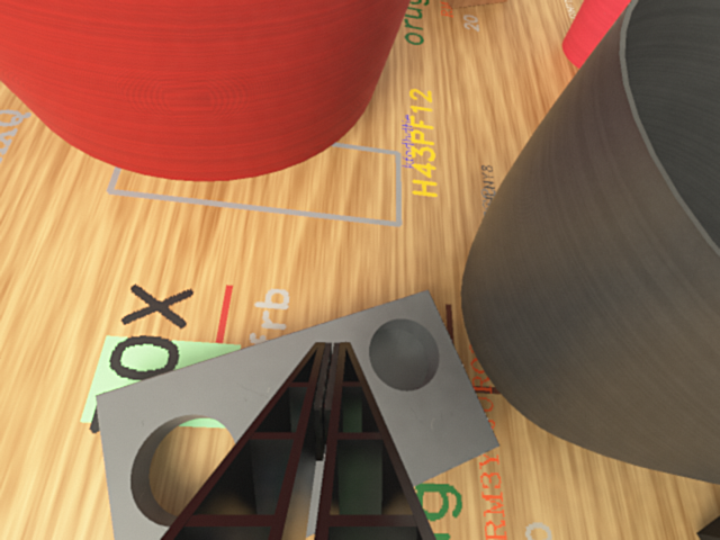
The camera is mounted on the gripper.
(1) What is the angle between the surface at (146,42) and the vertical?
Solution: 6°
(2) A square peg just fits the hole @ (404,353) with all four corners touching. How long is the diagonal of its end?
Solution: 0.031 meters
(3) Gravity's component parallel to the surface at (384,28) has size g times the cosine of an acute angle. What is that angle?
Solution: 7°
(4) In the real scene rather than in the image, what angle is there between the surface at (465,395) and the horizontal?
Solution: 0°
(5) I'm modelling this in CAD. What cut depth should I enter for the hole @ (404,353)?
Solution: 0.015 meters
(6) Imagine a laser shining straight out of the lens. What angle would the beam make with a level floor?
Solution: 64°
